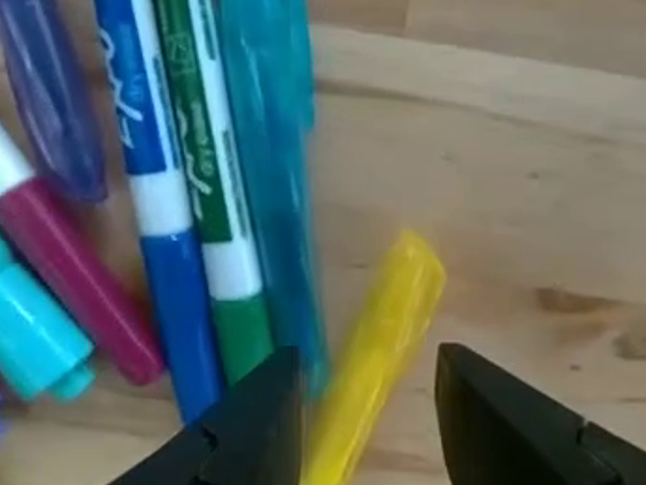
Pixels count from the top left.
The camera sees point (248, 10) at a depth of 11 cm.
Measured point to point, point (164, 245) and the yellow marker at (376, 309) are 4 cm apart.
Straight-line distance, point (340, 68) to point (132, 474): 8 cm.
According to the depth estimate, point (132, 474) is 6 cm from the camera.
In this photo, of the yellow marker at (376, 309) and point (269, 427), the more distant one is the yellow marker at (376, 309).
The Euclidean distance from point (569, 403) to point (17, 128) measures 13 cm.
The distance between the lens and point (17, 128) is 12 cm.
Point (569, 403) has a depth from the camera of 14 cm.
